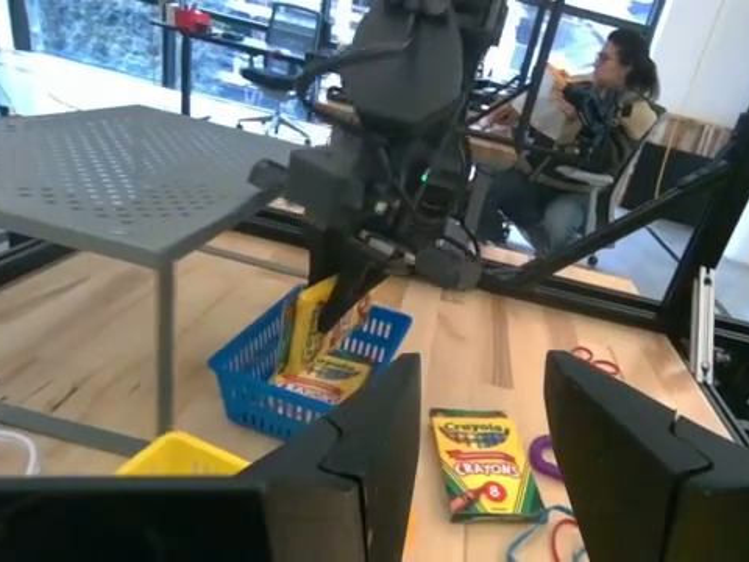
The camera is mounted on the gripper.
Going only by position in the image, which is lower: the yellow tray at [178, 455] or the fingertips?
The yellow tray at [178, 455] is lower in the image.
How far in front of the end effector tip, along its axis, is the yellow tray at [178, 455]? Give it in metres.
Estimated 0.14 m.
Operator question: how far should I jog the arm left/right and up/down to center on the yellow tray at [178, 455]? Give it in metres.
Roughly 0.16 m to the left and 0.13 m down.
